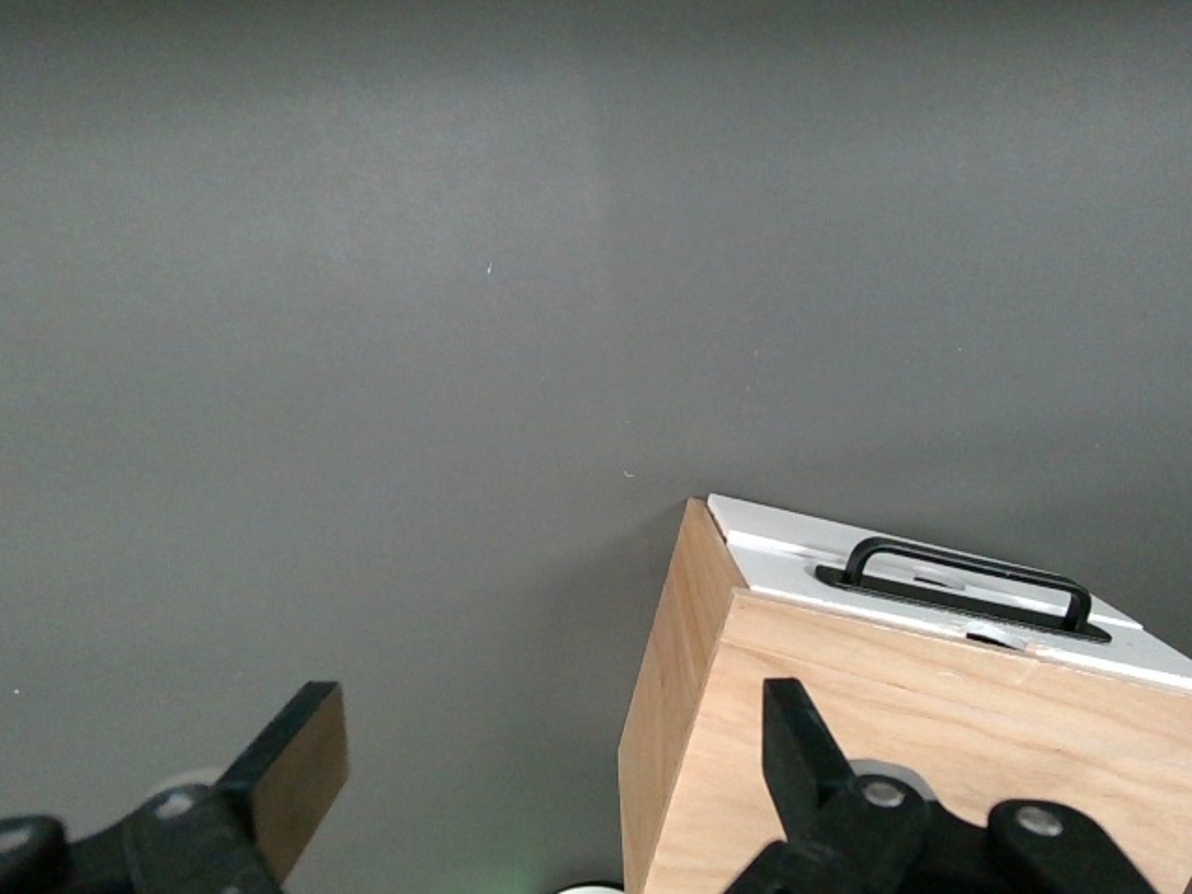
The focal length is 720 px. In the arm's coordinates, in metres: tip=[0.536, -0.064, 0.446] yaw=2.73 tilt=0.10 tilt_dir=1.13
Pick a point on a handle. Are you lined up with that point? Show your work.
Handle: pixel (880, 544)
Spot straight below the gripper: (591, 431)
Offset right in the image ~ 0.190 m
Offset up in the image ~ -0.056 m
Image right, in the arm's axes = (cos(yaw), sin(yaw)) = (cos(2.73), sin(2.73)) = (-0.916, 0.400)
Image up, in the arm's axes = (-sin(yaw), cos(yaw)) = (-0.400, -0.916)
Move = offset right * image right + offset up * image up = 0.190 * (-0.916, 0.400) + (-0.056) * (-0.400, -0.916) = (-0.152, 0.127) m
Goal = tip + move = (0.536, -0.064) + (-0.152, 0.127) = (0.384, 0.063) m
Length of the move = sqrt((-0.152)**2 + 0.127**2) = 0.198 m
Lined up (within 0.02 m)? 0.198 >= 0.02, so no
